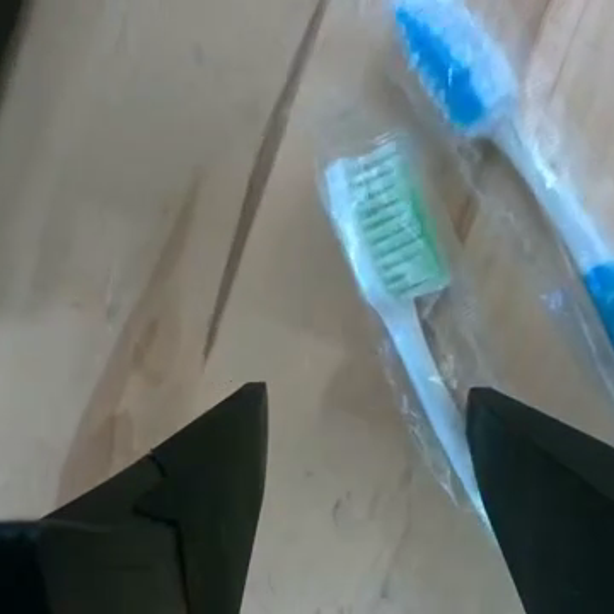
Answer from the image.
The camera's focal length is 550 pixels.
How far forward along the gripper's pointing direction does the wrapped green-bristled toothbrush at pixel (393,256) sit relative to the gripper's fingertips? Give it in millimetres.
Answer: Still 14 millimeters.
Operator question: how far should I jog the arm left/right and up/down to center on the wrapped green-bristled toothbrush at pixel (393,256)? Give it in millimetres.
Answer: Shift 5 millimeters right and 27 millimeters up.
